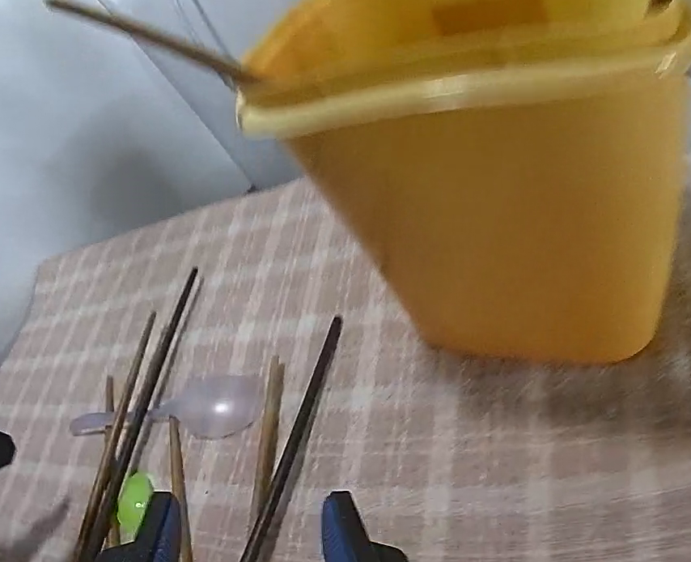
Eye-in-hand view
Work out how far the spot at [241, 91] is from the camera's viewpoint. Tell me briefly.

Looking through the camera, the spot at [241, 91] is about 0.145 m away.

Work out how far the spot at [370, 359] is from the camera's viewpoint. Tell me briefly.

Looking through the camera, the spot at [370, 359] is about 0.233 m away.

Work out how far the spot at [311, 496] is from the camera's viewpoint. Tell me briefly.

Looking through the camera, the spot at [311, 496] is about 0.197 m away.

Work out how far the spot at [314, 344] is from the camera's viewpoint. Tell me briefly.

Looking through the camera, the spot at [314, 344] is about 0.254 m away.

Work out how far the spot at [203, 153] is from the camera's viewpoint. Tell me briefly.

Looking through the camera, the spot at [203, 153] is about 0.610 m away.

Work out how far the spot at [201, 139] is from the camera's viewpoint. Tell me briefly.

Looking through the camera, the spot at [201, 139] is about 0.602 m away.

